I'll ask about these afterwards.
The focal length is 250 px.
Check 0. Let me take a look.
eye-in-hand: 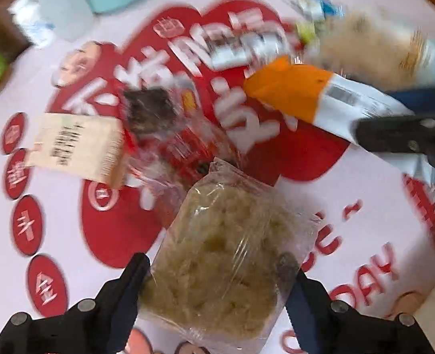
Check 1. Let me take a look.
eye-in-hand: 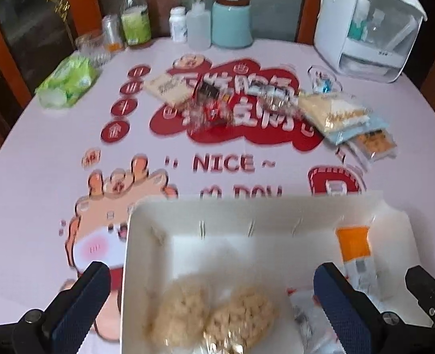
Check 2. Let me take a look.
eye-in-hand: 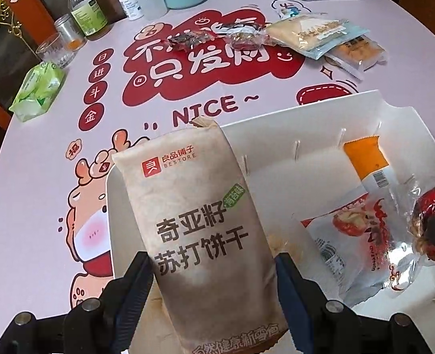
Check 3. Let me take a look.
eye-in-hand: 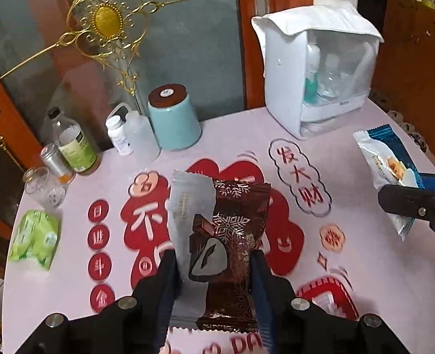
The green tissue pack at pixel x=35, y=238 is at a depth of 41.4cm.
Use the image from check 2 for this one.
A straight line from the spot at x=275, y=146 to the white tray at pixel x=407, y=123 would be 15.2cm long.
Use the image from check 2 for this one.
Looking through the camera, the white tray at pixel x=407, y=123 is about 19.9cm away.
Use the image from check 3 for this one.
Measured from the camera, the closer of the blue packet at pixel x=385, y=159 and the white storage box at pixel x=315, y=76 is the blue packet.
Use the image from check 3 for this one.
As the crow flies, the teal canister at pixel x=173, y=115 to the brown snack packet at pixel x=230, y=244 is 43.7cm.
